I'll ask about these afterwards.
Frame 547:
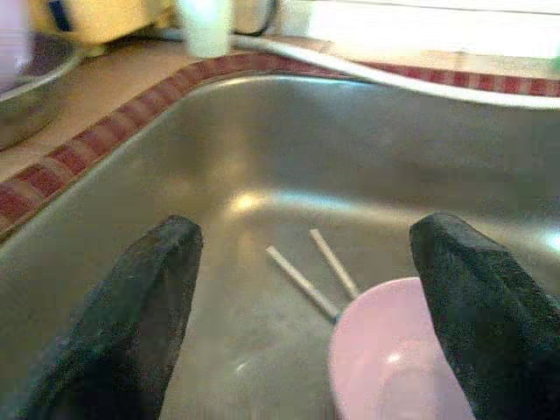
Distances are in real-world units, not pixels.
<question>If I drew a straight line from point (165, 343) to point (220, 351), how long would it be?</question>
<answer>~20.8 centimetres</answer>
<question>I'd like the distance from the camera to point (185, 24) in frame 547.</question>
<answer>~29.1 centimetres</answer>
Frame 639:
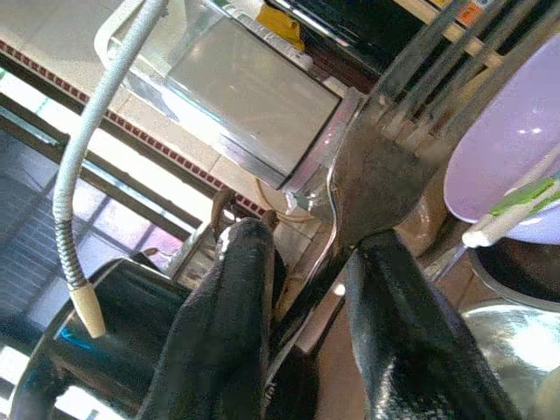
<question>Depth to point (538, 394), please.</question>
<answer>~15.5 centimetres</answer>
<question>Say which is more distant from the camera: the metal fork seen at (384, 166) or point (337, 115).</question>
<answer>point (337, 115)</answer>
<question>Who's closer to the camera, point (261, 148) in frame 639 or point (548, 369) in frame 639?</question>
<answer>point (548, 369) in frame 639</answer>
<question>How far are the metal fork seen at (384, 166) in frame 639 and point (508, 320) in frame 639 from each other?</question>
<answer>~12.9 centimetres</answer>
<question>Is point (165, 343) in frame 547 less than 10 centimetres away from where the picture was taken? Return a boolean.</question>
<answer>true</answer>
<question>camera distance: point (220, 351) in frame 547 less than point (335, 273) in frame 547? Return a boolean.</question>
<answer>true</answer>
